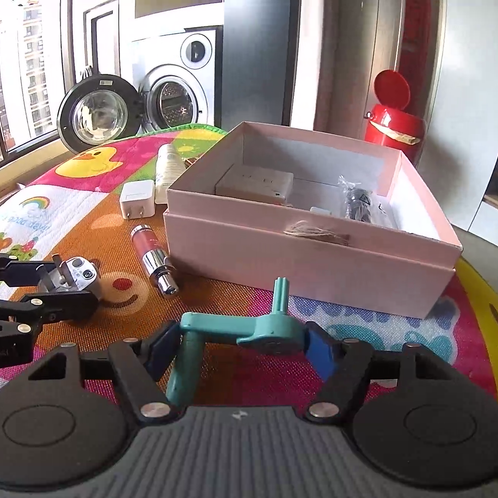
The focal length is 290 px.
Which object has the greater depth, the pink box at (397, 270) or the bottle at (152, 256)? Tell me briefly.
The bottle is the more distant one.

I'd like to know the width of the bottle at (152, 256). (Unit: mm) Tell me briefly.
About 19 mm.

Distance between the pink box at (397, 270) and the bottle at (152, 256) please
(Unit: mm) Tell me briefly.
That's roughly 164 mm.

